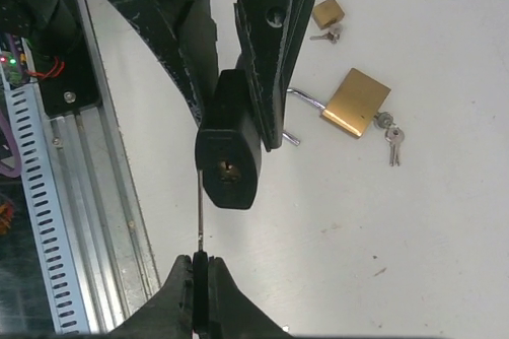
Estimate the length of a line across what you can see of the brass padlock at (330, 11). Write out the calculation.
Real size ~ 3.3 cm
Edges: (314, 20), (340, 6)
Size in pixels = sqrt((340 - 314)**2 + (20 - 6)**2) = 30 px
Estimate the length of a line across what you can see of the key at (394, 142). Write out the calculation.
Real size ~ 4.4 cm
Edges: (394, 127), (394, 165)
Size in pixels = 165 - 127 = 38 px
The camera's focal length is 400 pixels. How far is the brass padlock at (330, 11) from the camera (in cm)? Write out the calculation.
Depth = focal length * real size / size in pixels = 400 * 3.3 / 30 = 44.0 cm
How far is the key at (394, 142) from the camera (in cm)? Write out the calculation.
Depth = focal length * real size / size in pixels = 400 * 4.4 / 38 = 46.3 cm
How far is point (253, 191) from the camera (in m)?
0.20
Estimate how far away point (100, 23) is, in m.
0.49
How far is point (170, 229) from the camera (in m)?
0.45
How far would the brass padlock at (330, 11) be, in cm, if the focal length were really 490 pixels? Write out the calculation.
Depth = focal length * real size / size in pixels = 490 * 3.3 / 30 = 53.9 cm
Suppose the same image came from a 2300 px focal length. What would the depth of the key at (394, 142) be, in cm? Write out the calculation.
Depth = focal length * real size / size in pixels = 2300 * 4.4 / 38 = 266.3 cm
